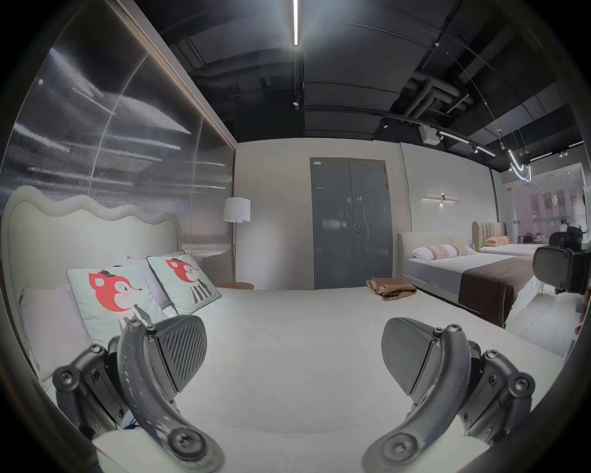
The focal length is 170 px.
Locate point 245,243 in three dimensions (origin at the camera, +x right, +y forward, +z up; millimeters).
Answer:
(-867, 2909, -121)

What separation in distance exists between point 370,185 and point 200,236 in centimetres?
282.1

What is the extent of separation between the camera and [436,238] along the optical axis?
258.8 centimetres

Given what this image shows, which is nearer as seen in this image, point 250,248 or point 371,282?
point 371,282

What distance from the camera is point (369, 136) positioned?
9.102 feet

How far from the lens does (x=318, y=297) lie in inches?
44.69

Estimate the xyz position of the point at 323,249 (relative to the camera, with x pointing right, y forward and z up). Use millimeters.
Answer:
(463, 2901, -232)

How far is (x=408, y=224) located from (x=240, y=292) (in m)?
3.058

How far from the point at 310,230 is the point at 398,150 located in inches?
95.25

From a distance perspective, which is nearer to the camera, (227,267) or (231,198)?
(231,198)

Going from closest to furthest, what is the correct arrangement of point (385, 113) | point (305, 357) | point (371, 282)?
1. point (305, 357)
2. point (371, 282)
3. point (385, 113)

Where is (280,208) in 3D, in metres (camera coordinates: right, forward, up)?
(-0.255, 2.919, 0.462)

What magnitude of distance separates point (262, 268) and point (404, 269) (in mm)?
2452

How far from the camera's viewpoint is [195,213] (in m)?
1.810

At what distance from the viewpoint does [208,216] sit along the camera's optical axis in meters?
2.113

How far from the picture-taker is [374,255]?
288.1 cm

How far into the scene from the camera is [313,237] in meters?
2.907

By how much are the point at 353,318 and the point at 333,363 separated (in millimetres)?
354

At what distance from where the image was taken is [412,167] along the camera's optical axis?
2.835m

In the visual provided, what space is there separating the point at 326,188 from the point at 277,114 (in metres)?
1.847

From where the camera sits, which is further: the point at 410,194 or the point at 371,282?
the point at 410,194

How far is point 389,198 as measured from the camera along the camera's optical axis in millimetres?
2864

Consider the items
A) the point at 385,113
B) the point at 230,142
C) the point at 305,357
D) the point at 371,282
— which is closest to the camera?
the point at 305,357
